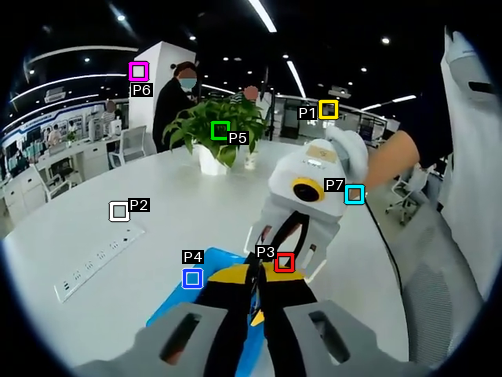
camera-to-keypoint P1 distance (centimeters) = 506.0
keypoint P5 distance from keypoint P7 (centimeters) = 47.5
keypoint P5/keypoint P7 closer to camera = keypoint P7
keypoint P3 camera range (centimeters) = 29.1
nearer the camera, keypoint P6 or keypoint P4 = keypoint P4
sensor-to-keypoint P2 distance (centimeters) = 35.7
